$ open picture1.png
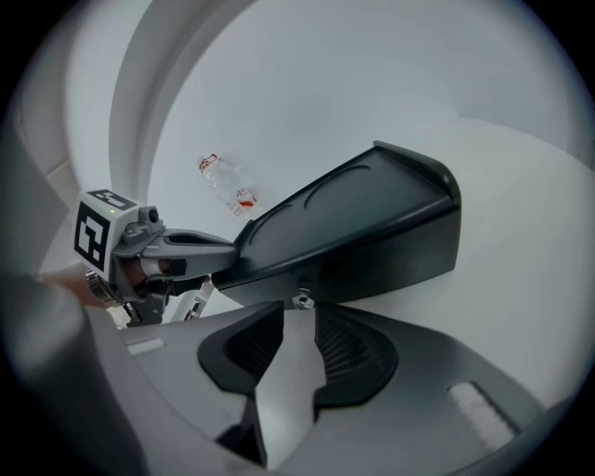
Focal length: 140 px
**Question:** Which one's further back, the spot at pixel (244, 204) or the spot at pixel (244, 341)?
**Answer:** The spot at pixel (244, 204)

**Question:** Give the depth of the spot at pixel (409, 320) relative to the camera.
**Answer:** ~3.2 inches

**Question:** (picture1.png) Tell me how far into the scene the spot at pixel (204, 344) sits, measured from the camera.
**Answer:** ~1.7 inches

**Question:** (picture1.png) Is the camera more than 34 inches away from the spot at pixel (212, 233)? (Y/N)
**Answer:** N

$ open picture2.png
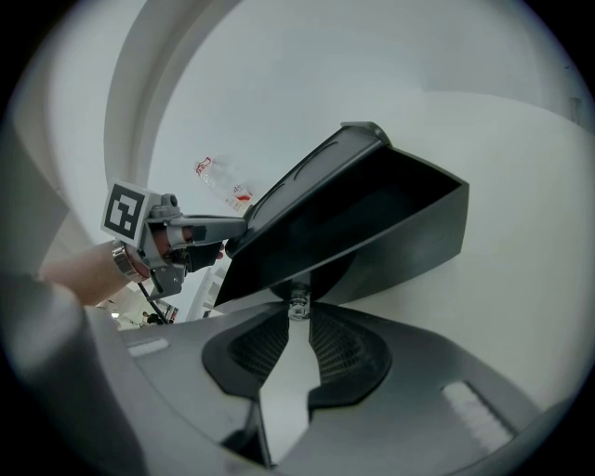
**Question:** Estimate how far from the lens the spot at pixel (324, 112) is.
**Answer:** ~12.8 inches

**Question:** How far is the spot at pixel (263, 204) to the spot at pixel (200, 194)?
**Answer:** ~19.0 inches

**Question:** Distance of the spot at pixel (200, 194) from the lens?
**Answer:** ~21.1 inches

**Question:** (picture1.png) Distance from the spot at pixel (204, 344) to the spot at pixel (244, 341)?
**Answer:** ~0.9 inches

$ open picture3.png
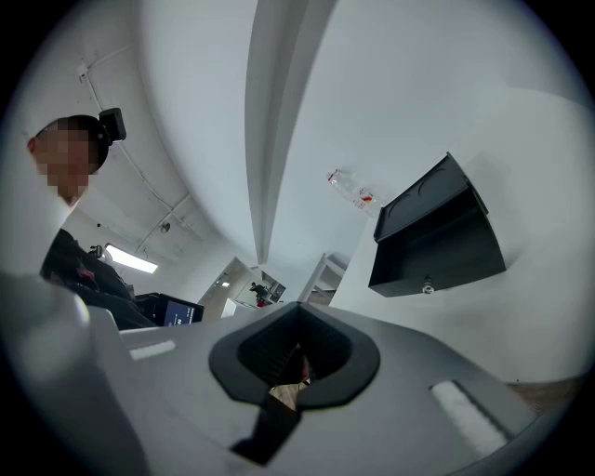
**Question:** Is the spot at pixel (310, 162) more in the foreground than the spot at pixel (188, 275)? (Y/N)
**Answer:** Y

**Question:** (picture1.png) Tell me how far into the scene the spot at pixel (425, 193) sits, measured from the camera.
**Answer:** ~2.5 inches

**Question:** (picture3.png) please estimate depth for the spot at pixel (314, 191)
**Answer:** ~31.8 inches

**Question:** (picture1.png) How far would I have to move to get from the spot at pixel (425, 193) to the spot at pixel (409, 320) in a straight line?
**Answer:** ~3.6 inches

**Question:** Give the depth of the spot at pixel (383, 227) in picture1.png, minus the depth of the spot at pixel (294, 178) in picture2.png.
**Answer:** -5.3 inches

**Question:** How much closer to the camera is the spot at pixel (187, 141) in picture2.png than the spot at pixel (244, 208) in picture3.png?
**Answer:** 30.9 inches

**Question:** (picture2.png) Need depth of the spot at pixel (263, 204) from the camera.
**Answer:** ~9.9 inches

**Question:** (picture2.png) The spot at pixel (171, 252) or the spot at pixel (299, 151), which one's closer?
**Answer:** The spot at pixel (171, 252)

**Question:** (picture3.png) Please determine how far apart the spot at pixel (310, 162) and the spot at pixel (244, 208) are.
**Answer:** ~29.1 inches

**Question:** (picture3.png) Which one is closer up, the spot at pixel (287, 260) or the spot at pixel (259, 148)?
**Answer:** The spot at pixel (259, 148)

